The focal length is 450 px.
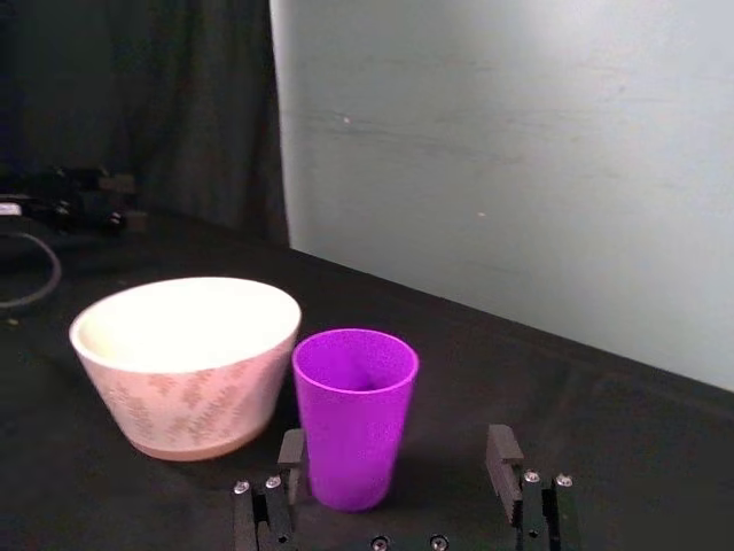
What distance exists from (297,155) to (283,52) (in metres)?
0.219

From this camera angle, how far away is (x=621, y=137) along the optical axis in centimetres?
62.3

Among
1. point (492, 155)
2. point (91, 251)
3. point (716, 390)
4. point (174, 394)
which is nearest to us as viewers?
point (174, 394)

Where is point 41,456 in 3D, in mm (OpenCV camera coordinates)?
(-193, 107, 266)

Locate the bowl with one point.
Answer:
(184, 362)

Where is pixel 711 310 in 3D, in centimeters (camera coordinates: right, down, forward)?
(46.9, 4.7, 60.8)

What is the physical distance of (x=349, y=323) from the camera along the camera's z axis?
1.491 ft

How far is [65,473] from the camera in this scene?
25.5cm

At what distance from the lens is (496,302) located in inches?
31.73

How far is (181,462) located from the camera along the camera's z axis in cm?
26.7

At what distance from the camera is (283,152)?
104.4 cm

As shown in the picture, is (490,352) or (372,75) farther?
(372,75)

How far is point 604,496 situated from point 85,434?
1.053 feet

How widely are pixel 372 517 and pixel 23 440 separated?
0.723ft

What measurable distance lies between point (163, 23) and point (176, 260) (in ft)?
1.714

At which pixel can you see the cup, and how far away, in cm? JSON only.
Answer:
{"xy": [353, 414], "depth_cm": 21.3}

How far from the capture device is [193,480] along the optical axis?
0.839 feet

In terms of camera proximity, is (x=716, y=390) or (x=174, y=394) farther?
(x=716, y=390)

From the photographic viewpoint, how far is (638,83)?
1.955ft
